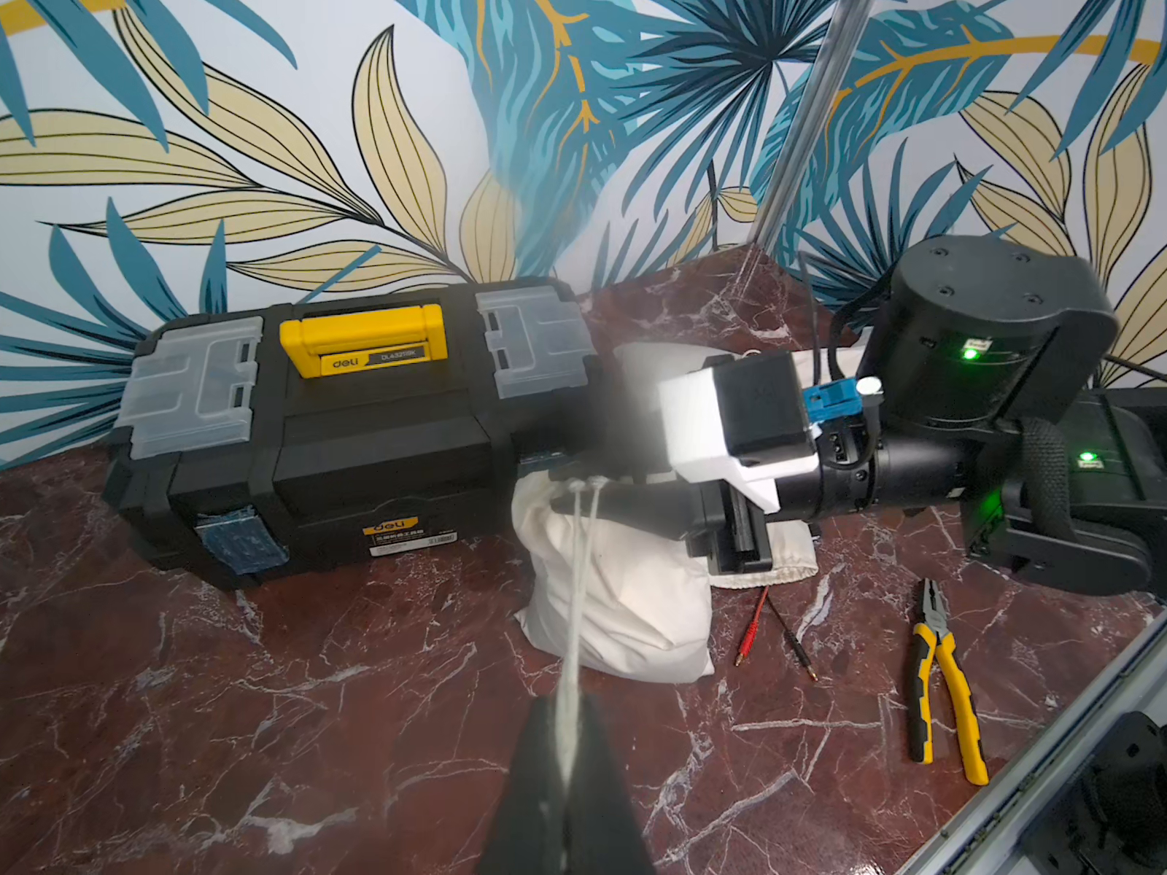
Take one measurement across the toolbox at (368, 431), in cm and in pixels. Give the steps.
Actual size ≈ 36.9 cm
Opposite edges: (110, 465), (593, 403)
Apparent size = √((593 − 110)² + (465 − 403)²) = 487 px
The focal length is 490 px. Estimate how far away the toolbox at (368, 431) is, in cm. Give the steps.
Depth = focal length × actual size / apparent size = 490 × 36.9 / 487 = 37.1 cm
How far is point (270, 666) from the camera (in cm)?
45.3
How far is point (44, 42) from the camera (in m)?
0.355
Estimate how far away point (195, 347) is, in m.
0.418
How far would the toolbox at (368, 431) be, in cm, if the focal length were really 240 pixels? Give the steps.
Depth = focal length × actual size / apparent size = 240 × 36.9 / 487 = 18.2 cm
